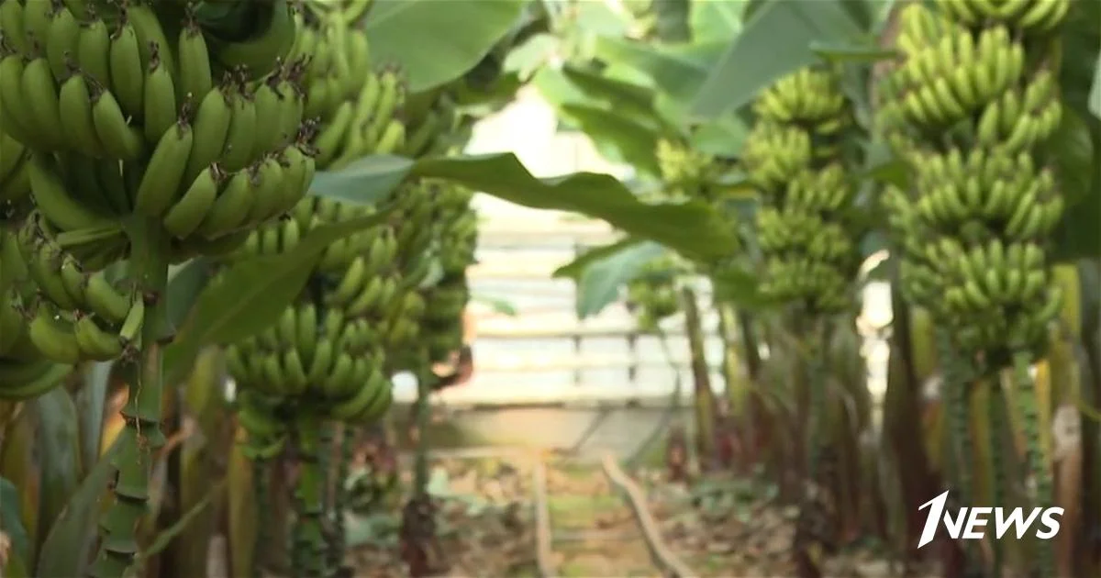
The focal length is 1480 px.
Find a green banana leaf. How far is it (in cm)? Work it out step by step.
Position in the image: (561, 196)
Edge pixels: (316, 183), (736, 238)
Apparent span = sqrt((736 - 316)^2 + (238 - 183)^2) = 424 px
Actual span ≈ 105.4 cm
Depth = focal length * actual span / apparent span = 1480 * 105.4 / 424 = 367.9 cm
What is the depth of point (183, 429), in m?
4.209
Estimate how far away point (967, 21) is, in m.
4.444
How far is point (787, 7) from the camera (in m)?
4.876
